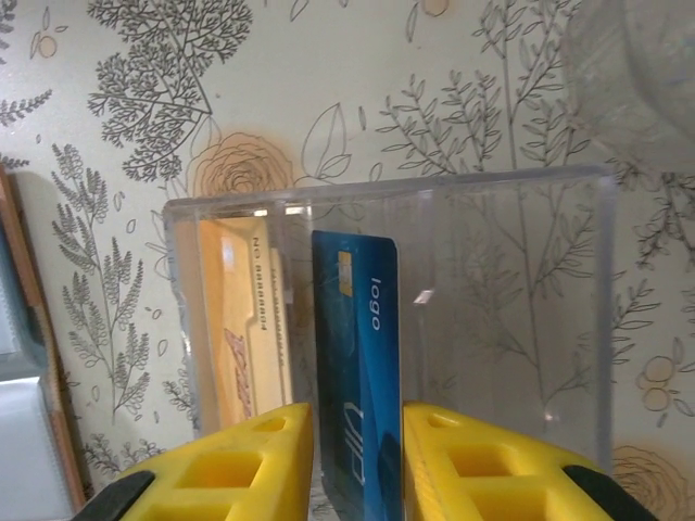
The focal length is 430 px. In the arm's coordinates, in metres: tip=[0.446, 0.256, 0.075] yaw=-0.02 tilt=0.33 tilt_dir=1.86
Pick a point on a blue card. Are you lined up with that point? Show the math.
Blue card: at (354, 347)
Where the gripper would land: (357, 415)
Error right in the image ≈ -0.001 m
Error up in the image ≈ 0.014 m
Image right, in the arm's axes = (cos(yaw), sin(yaw)) = (cos(-0.02), sin(-0.02)) = (1.000, -0.020)
Image up, in the arm's axes = (-sin(yaw), cos(yaw)) = (0.020, 1.000)
Move = error right × image right + error up × image up = -0.001 × (1.000, -0.020) + 0.014 × (0.020, 1.000) = (-0.001, 0.014) m
New position = tip + move = (0.446, 0.256) + (-0.001, 0.014) = (0.445, 0.270) m
Length of the move = √((-0.001)² + 0.014²) = 0.014 m
Lined up (within 0.02 m)? 0.014 < 0.02, so yes
